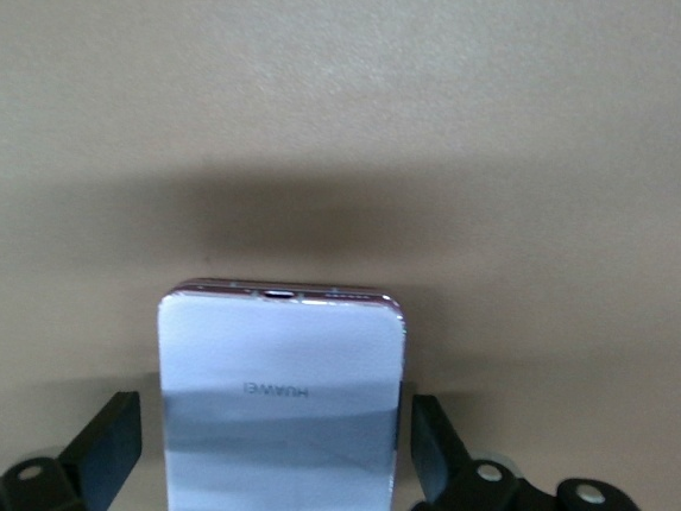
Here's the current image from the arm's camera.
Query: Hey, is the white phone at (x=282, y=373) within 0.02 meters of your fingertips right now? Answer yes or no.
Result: no
